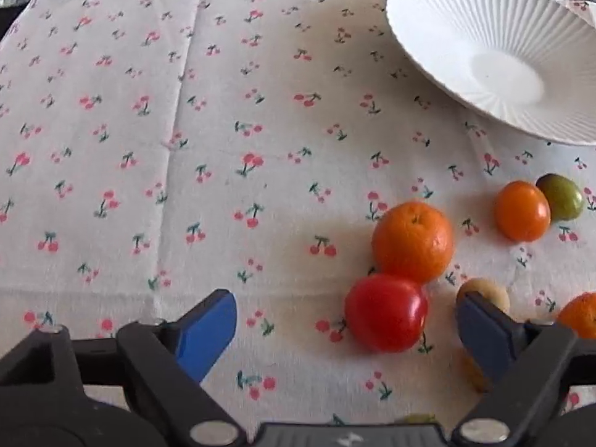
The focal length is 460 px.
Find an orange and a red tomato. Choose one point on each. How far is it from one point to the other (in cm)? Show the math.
Orange: pixel (414, 236), depth ≈ 21.6 cm
Red tomato: pixel (387, 308), depth ≈ 19.8 cm
Offset in the image plane ≈ 3.4 cm
Depth offset = 21.6 - 19.8 = 1.8 cm
Straight-line distance = sqrt(offset in the image plane^2 + depth offset^2) = sqrt(3.4^2 + 1.8^2) = 3.8 cm
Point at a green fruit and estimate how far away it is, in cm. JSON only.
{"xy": [565, 199], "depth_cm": 25.9}
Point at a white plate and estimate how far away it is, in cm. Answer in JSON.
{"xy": [500, 46], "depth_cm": 36.8}
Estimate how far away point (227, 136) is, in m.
0.278
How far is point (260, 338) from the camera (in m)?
0.206
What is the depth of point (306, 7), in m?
0.373
